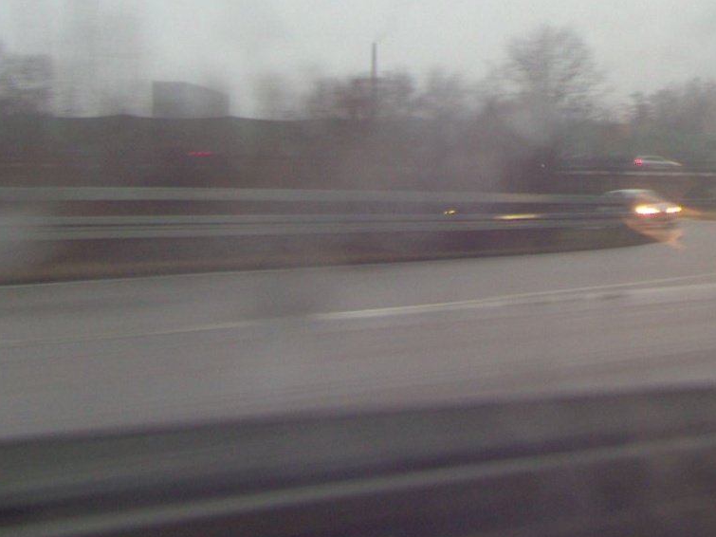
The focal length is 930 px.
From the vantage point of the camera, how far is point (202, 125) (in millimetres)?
19430

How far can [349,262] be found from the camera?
1609 cm

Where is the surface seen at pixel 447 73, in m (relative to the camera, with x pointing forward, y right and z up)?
(25.10, 2.44, 5.10)

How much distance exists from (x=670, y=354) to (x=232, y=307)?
4.32m

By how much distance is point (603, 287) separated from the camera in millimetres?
10788

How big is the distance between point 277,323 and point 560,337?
8.60ft

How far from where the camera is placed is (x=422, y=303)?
974 centimetres

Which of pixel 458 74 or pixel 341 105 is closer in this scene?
pixel 458 74

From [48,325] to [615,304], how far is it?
5.31 metres

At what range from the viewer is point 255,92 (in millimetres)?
33400

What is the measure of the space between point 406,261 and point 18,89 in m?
19.1

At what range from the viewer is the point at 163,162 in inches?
780

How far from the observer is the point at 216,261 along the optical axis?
1416cm

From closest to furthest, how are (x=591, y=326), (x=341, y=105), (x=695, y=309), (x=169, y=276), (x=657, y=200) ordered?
1. (x=591, y=326)
2. (x=695, y=309)
3. (x=169, y=276)
4. (x=341, y=105)
5. (x=657, y=200)

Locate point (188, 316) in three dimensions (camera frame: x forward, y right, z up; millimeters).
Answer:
(9154, -1577, -415)

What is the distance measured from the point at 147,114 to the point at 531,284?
39.1 ft

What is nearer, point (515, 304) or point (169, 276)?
point (515, 304)

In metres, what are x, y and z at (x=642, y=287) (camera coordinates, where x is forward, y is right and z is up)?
(10.79, 3.36, -0.22)

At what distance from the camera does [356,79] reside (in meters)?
35.9

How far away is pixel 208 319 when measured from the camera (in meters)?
8.56

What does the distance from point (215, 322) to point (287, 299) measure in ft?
4.10

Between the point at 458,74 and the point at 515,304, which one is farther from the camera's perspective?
the point at 458,74

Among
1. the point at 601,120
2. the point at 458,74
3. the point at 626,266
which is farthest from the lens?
the point at 458,74
